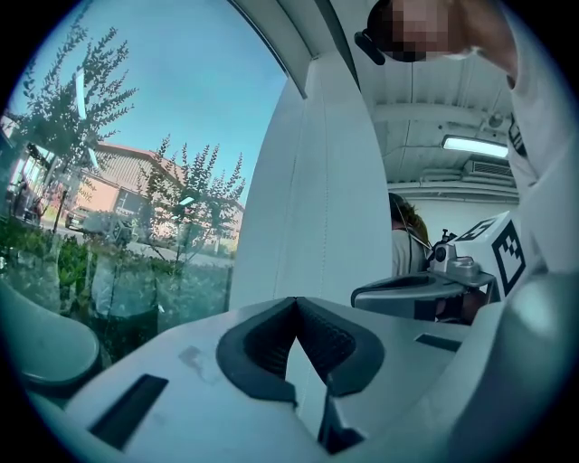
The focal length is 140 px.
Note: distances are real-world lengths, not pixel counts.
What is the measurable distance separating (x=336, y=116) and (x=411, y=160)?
2499 millimetres

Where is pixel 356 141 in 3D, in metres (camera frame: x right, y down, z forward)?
(0.157, -0.220, 0.278)

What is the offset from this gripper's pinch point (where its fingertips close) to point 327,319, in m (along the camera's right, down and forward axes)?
(0.013, -0.003, -0.041)

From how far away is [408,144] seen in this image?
4.768 ft

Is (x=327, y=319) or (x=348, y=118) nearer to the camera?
(x=327, y=319)

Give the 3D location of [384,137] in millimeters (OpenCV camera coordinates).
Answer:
(1328, -1350, 1505)

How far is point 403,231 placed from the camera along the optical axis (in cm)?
50.7

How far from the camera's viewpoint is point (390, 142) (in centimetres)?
154.5

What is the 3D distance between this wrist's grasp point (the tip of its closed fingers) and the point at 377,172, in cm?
28.1

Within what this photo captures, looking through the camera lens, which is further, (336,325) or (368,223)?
(368,223)

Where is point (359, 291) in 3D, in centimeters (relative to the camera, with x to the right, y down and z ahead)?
(6.6, 5.8, 11.9)

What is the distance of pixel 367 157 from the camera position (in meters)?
0.259

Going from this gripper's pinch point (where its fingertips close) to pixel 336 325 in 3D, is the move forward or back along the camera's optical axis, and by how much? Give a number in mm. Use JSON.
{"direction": "back", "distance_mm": 47}

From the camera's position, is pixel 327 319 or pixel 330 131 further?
pixel 330 131

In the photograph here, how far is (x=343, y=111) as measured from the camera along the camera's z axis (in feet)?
1.027

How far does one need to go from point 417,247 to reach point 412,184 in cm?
227.2

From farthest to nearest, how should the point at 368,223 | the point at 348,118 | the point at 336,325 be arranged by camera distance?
the point at 348,118, the point at 368,223, the point at 336,325

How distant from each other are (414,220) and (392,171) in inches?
90.07

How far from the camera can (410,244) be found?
1.511 ft

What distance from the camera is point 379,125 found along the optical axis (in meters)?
1.342

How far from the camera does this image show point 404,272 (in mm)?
438

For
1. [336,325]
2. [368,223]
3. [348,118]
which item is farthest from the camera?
[348,118]

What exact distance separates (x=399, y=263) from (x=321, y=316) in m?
0.560

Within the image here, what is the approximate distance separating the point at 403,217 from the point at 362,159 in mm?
491

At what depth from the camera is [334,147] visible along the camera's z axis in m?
0.300

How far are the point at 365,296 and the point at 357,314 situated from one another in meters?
0.053
